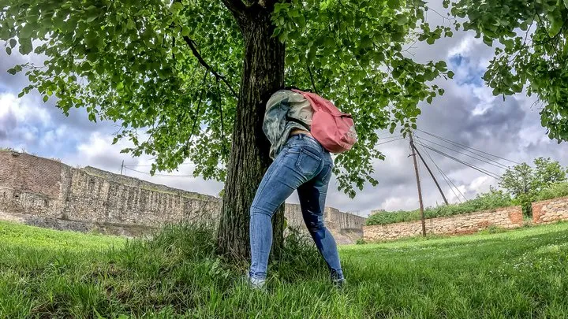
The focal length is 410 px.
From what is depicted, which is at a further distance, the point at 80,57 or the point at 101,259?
the point at 80,57

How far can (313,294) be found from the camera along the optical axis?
2.88 metres

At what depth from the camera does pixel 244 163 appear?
3977 millimetres

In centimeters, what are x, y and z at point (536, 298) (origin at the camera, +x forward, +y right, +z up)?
(330, 203, -112)

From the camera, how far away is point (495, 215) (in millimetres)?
25719

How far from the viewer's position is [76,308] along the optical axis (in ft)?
7.97

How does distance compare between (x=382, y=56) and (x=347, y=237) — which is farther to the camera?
(x=347, y=237)

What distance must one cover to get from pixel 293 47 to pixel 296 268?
386 cm

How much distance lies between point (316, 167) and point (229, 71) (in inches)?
195

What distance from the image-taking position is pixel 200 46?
7.72 m

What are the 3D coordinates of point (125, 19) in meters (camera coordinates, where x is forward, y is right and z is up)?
(3.94, -1.52, 1.35)

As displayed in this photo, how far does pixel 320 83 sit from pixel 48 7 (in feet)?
16.3

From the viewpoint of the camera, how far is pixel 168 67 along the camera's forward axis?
16.5 feet

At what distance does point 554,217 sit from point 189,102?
77.8ft

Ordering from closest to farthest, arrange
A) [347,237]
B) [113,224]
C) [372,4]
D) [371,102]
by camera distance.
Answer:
[372,4] < [371,102] < [113,224] < [347,237]

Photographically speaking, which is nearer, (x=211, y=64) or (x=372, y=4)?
(x=372, y=4)

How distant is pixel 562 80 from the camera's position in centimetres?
575

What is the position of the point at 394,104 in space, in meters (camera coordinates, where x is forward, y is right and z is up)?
(7.54, 2.03, 1.02)

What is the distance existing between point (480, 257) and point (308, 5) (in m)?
6.44

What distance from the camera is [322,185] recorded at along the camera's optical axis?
3.38 m

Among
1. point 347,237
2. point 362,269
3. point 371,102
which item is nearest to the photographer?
point 362,269

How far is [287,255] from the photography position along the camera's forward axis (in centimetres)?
394

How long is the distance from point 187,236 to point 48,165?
2079 centimetres
